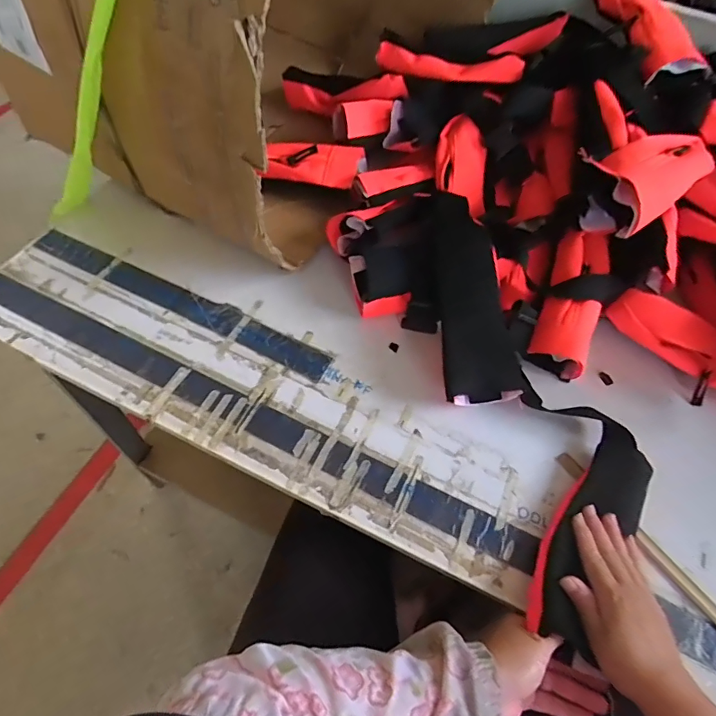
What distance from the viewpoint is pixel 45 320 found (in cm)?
59.4

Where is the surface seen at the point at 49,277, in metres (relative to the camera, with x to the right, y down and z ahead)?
(-0.404, -0.105, 0.623)

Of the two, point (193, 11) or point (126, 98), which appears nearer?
point (193, 11)

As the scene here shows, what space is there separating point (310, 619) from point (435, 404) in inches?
10.93

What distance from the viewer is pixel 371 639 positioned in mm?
517

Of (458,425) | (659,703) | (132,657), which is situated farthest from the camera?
(132,657)

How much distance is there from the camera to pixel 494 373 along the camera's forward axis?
0.553 m

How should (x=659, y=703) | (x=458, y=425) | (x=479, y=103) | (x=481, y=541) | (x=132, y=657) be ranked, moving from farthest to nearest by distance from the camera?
(x=132, y=657) → (x=479, y=103) → (x=458, y=425) → (x=481, y=541) → (x=659, y=703)

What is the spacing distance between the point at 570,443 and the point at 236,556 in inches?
34.08

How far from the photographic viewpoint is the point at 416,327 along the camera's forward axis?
0.610 m

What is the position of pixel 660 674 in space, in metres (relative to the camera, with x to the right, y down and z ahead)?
(0.251, 0.263, 0.395)

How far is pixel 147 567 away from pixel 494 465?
94.8 cm

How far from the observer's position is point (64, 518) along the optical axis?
1.167 metres

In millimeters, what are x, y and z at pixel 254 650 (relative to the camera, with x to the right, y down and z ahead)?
(-73, 205, 333)

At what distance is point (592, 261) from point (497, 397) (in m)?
0.222

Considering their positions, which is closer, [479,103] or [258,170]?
[258,170]

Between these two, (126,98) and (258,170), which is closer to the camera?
(258,170)

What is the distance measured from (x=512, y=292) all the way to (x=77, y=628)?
3.768 ft

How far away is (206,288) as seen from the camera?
632 millimetres

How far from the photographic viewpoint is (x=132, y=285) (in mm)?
630

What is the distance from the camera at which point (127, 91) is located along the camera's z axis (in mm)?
487

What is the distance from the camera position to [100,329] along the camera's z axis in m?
0.593

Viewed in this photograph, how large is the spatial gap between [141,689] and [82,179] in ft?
3.343
